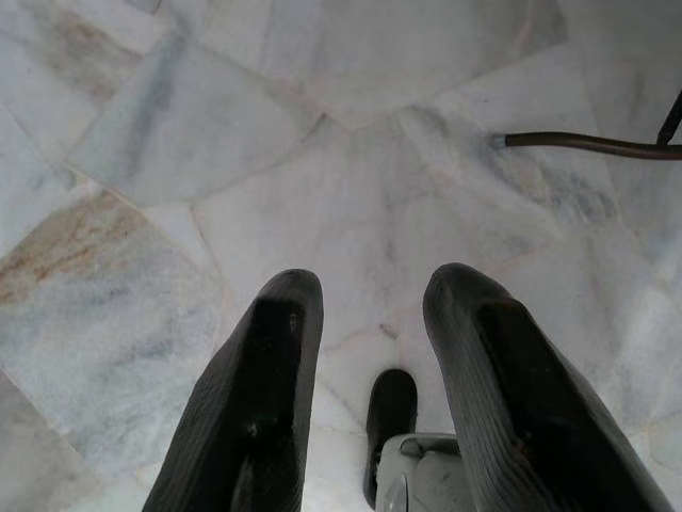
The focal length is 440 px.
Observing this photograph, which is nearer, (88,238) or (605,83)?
(88,238)

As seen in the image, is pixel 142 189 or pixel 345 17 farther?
pixel 345 17

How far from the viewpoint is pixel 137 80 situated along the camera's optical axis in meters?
0.807

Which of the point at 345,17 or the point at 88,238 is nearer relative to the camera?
the point at 88,238

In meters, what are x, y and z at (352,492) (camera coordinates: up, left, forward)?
(-0.352, -0.011, 0.650)

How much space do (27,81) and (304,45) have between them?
0.529m

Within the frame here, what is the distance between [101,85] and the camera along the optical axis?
808 millimetres

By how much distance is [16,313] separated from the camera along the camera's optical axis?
2.357 ft

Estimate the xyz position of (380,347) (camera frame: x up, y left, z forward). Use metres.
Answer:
(-0.143, -0.058, 0.693)

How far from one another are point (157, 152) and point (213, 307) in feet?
0.997

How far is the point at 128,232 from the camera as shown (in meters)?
0.743

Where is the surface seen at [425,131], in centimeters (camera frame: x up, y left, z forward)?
(22.7, -14.6, 78.0)

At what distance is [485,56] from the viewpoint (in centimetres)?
83.8

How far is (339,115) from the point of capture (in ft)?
2.575

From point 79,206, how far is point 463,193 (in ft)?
2.200

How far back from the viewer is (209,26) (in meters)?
0.829

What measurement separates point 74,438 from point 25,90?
64.1cm

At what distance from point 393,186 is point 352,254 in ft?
0.464

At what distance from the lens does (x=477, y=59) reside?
83.4cm

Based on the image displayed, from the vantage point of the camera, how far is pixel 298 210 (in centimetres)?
74.5

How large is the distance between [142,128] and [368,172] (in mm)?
419
